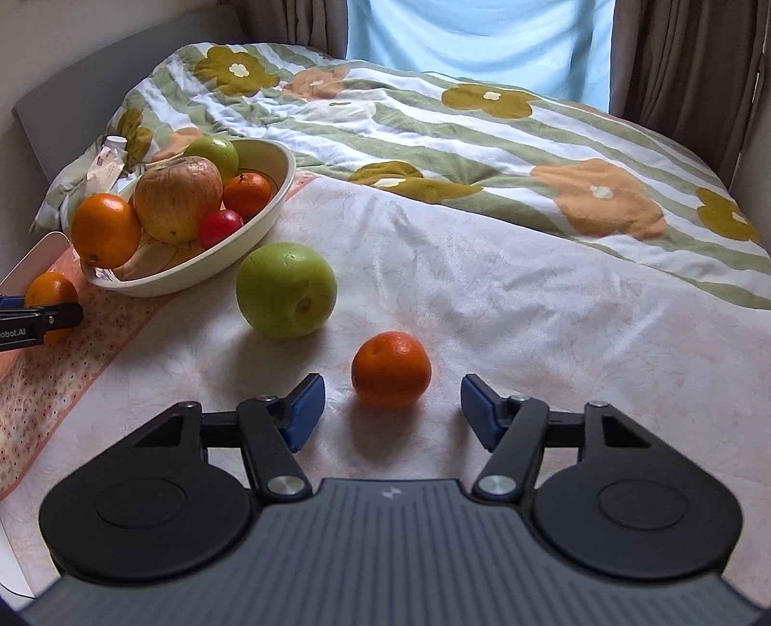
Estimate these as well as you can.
The physical width of the small orange near (392, 366) comes out to 36 mm.
From the green apple near (285, 283) to the small orange near (392, 366) it is 64 mm.
